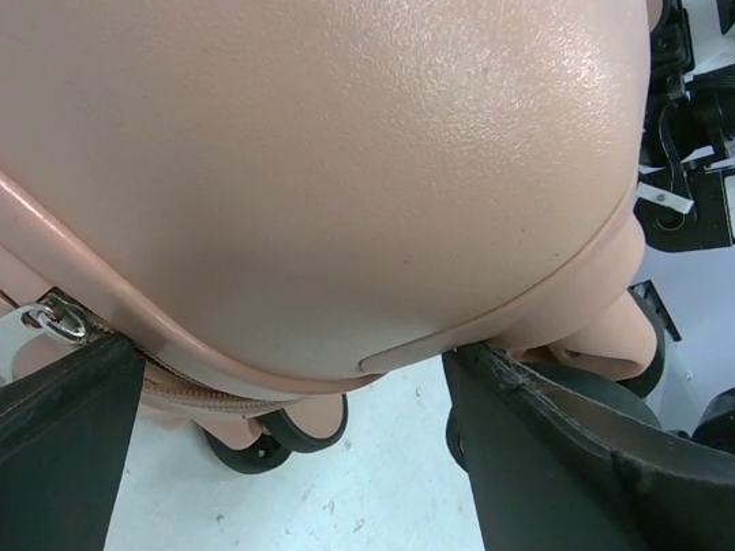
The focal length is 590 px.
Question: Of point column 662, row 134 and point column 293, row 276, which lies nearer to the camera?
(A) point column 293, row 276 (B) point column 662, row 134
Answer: (A) point column 293, row 276

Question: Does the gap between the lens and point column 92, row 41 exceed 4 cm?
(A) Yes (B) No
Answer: (A) Yes

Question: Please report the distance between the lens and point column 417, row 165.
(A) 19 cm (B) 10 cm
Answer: (B) 10 cm

